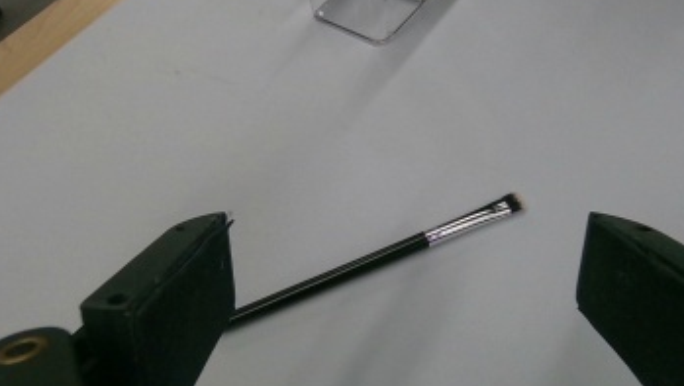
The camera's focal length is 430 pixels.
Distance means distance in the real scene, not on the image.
How far off is the point at (69, 236) from the point at (30, 181)?
approx. 5.3 cm

From the camera's point of view, is the point at (30, 181) or the point at (569, 245) farther away?
the point at (30, 181)

How far back from the lens is the point at (590, 18)?
approx. 24.1 cm

Give the depth of the point at (385, 381) relative to the camera.
approx. 16.4 cm

Give me the range from the camera to the point at (69, 236).
approx. 22.6 cm

